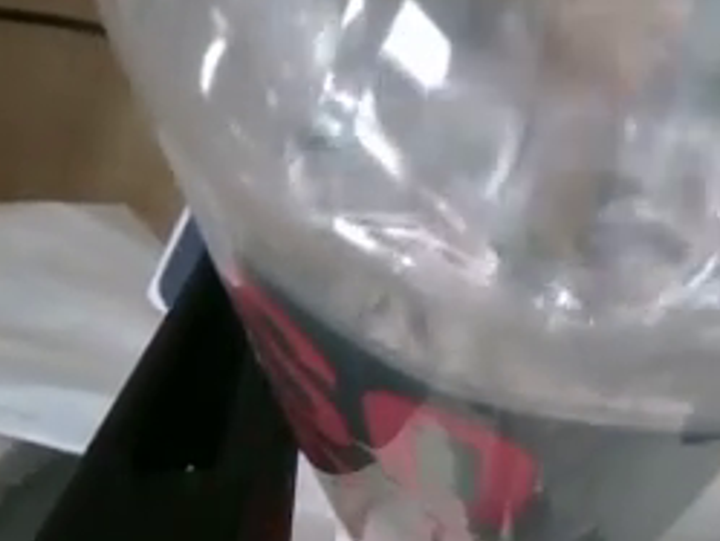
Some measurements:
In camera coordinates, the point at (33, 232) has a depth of 0.378 metres.
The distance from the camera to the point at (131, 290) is 0.375 metres.
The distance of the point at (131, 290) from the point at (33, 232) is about 0.044 metres.
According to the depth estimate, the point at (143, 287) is 0.377 metres from the camera.
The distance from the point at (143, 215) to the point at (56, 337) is 0.071 metres.
